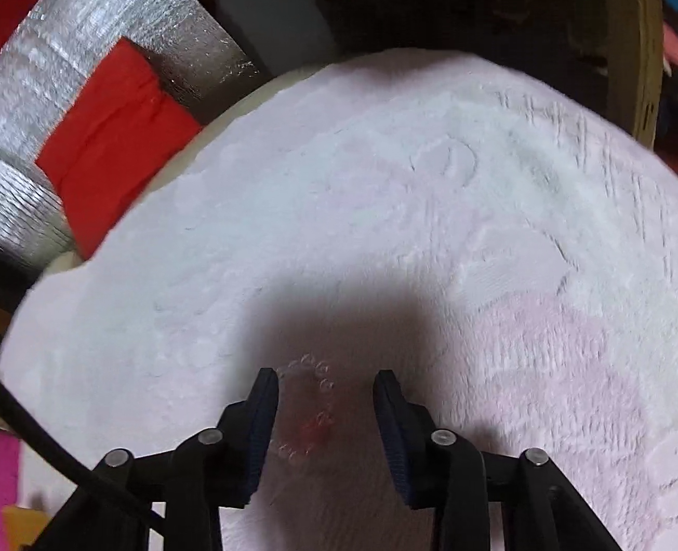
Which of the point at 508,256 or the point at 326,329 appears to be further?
the point at 326,329

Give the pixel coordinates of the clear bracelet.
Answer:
[309,407]

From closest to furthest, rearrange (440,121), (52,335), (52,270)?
(440,121) < (52,335) < (52,270)

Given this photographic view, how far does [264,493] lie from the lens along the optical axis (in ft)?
0.39

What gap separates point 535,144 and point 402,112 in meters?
0.10

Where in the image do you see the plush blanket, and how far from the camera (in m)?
[368, 218], 0.167 m

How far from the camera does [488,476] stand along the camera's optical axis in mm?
65

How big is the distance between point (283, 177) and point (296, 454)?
0.596 feet

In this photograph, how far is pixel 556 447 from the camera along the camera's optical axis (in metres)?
0.08

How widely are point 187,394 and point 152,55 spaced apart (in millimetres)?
800

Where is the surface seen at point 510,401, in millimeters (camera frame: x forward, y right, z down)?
(96, 62, 44)

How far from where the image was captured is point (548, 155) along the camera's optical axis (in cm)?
13.5

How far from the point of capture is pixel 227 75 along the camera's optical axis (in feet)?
2.19

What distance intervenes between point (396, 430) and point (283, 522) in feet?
0.26

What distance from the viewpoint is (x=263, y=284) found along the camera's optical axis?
0.18 meters

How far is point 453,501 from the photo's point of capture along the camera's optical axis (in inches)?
2.11

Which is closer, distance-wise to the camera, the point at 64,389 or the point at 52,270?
the point at 64,389

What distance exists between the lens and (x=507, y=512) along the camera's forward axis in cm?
5.9

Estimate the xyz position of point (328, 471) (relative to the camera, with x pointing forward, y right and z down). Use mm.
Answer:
(113, -4, 79)
